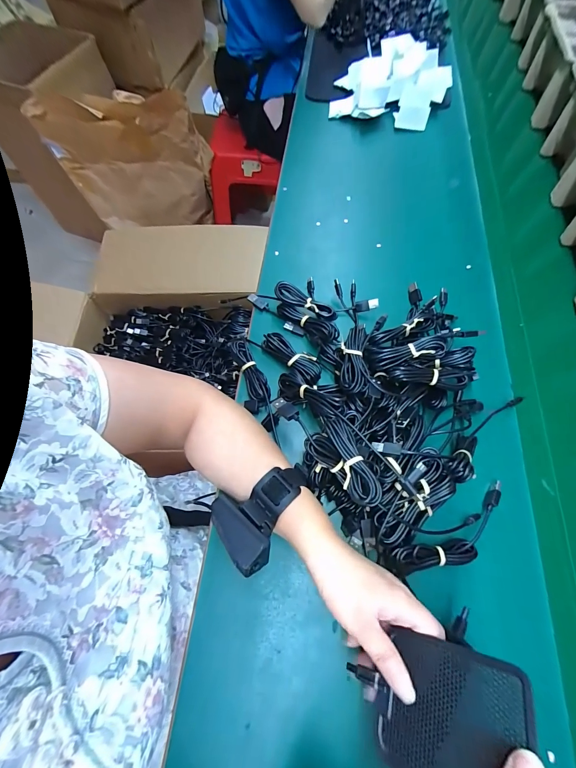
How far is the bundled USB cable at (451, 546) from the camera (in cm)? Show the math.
Endpoints: (387, 569), (501, 492)
True size ≈ 13.6 cm
Size in the image = √((501 - 387)² + (569 - 492)²) = 138 px
Focal length ≈ 310 px
Depth = focal length · true size / size in the image = 310 · 13.6 / 138 = 30.6 cm
